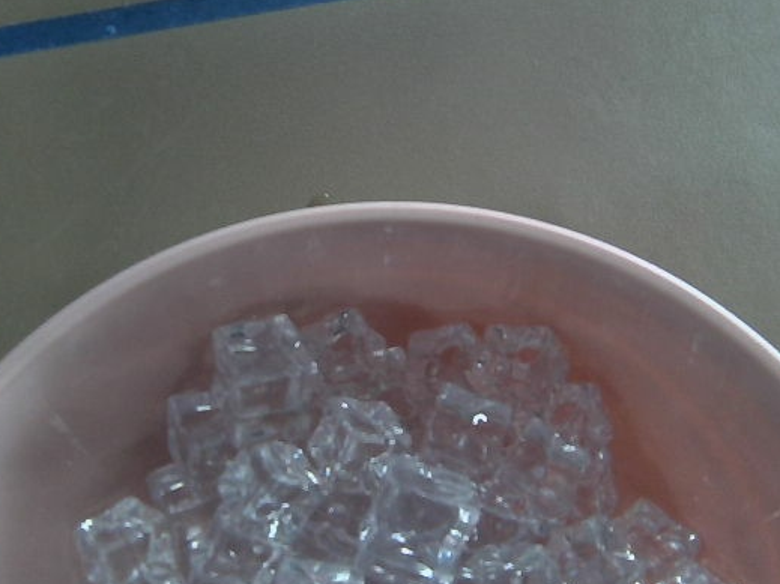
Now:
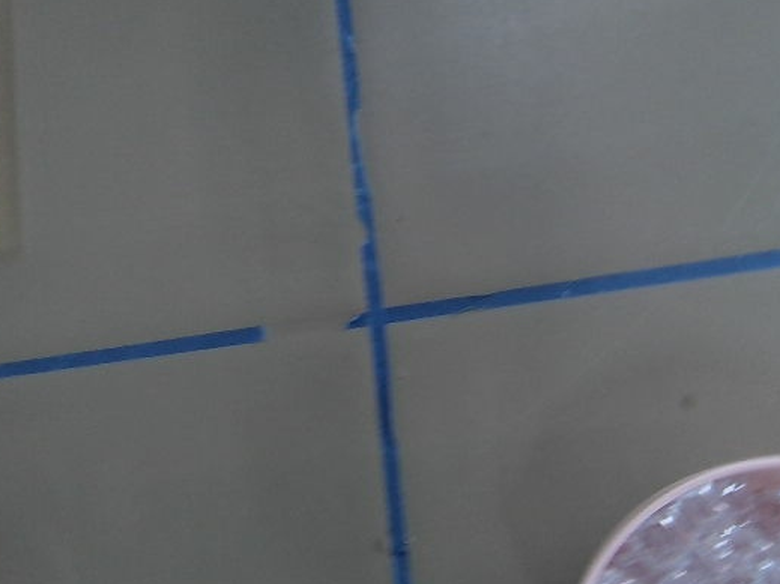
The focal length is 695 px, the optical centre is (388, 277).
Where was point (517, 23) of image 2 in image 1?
out of view
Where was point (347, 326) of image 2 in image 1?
out of view
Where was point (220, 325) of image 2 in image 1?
out of view
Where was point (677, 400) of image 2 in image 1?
[303, 202]
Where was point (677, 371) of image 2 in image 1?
[304, 153]
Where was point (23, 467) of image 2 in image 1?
out of view
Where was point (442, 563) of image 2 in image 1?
out of view
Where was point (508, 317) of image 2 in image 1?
[15, 68]
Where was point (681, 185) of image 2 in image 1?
out of view
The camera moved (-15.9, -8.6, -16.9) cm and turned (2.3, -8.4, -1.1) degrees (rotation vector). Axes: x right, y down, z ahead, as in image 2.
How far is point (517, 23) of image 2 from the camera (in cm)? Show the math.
Same point in image 1: out of view, so can't triangulate
Depth ~ 43.4 cm
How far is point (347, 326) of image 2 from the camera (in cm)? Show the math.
Same point in image 1: out of view, so can't triangulate
Depth ~ 43.0 cm
